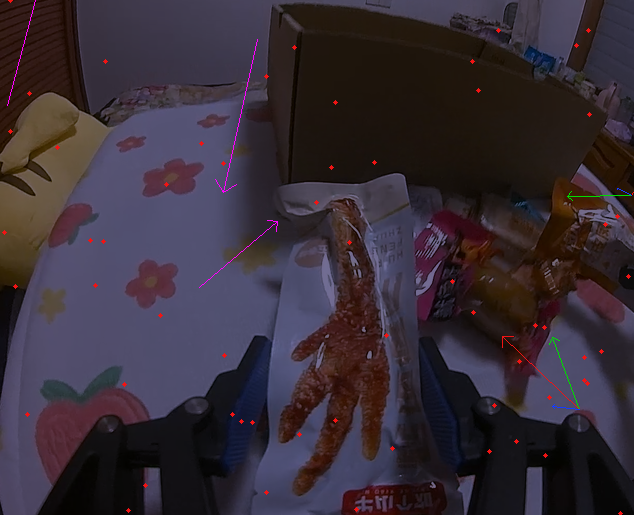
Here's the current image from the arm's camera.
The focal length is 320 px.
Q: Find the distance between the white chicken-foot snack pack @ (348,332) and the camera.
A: 0.120 m.
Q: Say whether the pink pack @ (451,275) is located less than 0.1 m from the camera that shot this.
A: No.
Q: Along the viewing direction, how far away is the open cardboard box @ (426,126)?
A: 0.191 m.
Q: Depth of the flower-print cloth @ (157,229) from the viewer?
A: 0.206 m.
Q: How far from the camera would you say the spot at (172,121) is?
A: 0.321 m.
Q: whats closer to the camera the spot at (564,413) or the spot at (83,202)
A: The spot at (564,413).
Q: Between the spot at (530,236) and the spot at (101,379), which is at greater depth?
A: The spot at (530,236).
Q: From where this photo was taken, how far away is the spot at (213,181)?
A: 0.245 m.
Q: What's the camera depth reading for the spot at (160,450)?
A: 0.059 m.
